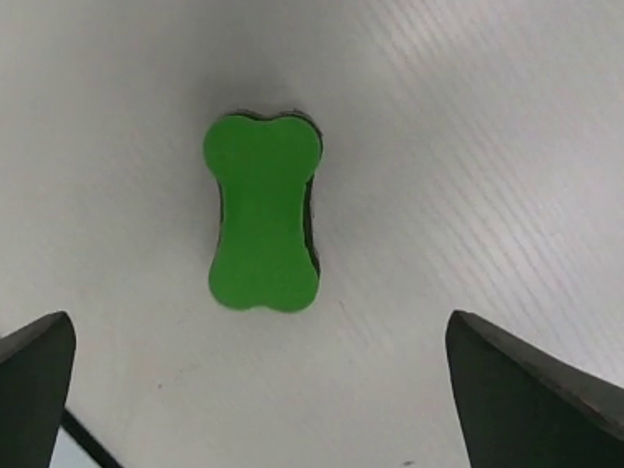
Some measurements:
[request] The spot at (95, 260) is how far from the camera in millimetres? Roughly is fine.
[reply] It's 273 mm away.
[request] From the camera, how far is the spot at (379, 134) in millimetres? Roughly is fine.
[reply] Approximately 252 mm.
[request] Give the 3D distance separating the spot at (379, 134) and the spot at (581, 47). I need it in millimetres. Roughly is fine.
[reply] approx 77 mm
